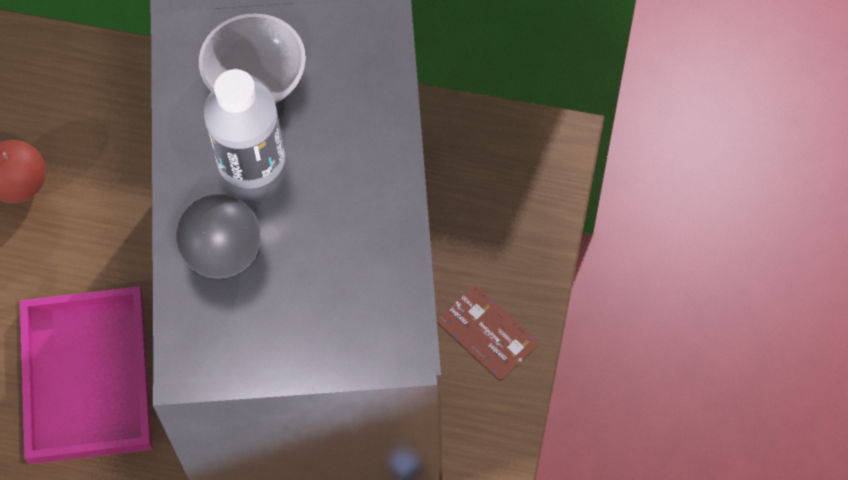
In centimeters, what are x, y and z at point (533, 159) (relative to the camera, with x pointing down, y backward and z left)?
(-8.1, -171.5, -11.0)

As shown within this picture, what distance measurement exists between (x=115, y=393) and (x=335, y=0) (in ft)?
1.44

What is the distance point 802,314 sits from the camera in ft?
8.50

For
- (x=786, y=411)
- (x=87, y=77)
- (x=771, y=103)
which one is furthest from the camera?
(x=771, y=103)

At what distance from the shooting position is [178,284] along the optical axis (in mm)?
1357

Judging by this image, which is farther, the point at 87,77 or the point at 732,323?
the point at 732,323

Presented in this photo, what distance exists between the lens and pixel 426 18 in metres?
2.17

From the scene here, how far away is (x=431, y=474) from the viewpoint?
153.5 centimetres

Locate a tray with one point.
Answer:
(85, 375)

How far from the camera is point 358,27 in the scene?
1452mm

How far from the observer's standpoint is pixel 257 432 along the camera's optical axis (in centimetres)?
139.2

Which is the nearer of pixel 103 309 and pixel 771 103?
pixel 103 309

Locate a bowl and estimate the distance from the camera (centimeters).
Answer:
(254, 53), 143.8 centimeters

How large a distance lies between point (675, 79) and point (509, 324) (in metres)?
1.21

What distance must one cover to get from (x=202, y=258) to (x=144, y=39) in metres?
0.53

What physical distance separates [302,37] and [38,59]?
0.44 meters

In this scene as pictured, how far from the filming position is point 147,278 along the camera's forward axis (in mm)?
1668

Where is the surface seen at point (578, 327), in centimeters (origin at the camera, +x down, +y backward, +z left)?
(13.2, -258.6, -23.3)

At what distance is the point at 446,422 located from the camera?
5.259ft
